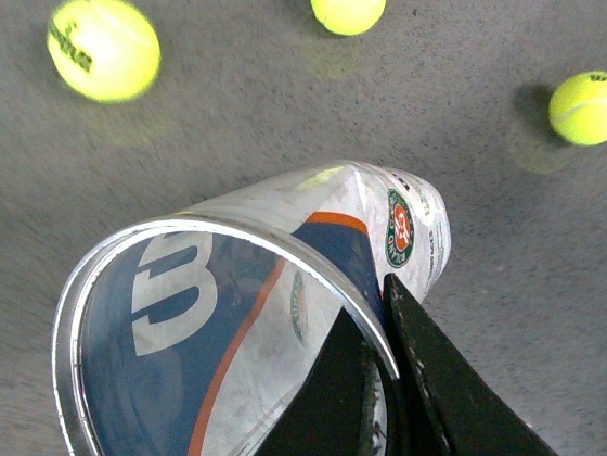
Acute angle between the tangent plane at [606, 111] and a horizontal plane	58 degrees
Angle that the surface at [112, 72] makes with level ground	59 degrees
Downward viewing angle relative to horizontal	69 degrees
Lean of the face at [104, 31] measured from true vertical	71 degrees
